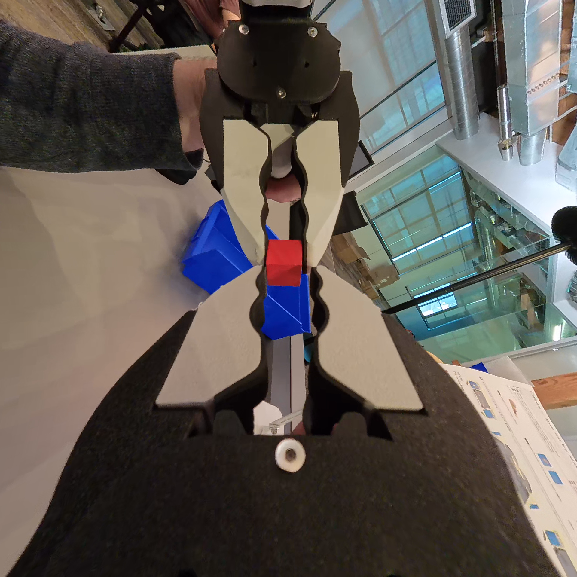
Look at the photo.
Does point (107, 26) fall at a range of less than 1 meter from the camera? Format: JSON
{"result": false}
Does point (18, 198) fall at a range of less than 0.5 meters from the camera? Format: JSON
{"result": true}
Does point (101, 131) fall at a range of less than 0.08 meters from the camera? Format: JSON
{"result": false}
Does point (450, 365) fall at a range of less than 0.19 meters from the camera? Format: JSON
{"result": false}
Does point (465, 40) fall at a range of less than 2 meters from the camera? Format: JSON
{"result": false}
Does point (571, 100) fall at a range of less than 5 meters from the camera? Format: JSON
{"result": true}
